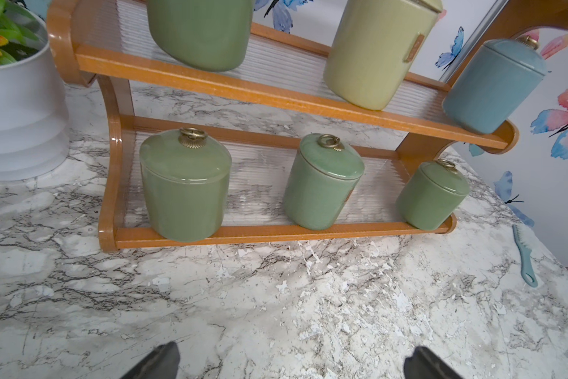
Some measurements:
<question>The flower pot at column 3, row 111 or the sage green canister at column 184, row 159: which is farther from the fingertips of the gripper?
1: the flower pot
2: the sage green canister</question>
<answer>1</answer>
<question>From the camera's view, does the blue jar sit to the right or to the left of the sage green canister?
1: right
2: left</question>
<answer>1</answer>
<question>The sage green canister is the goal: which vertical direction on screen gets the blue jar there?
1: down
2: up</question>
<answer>1</answer>
